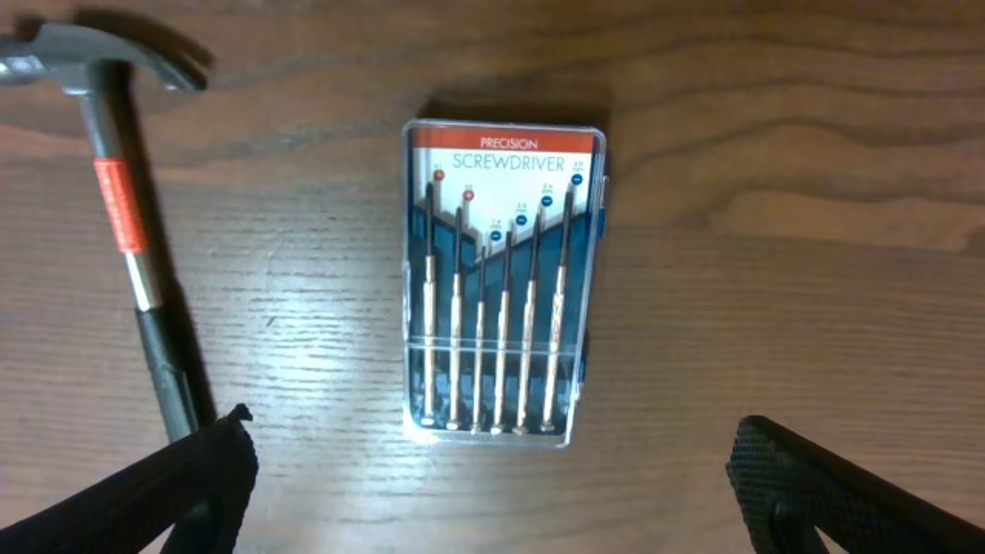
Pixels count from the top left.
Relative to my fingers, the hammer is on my left.
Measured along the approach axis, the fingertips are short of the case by 11.2cm.
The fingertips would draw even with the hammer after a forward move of 10.6cm.
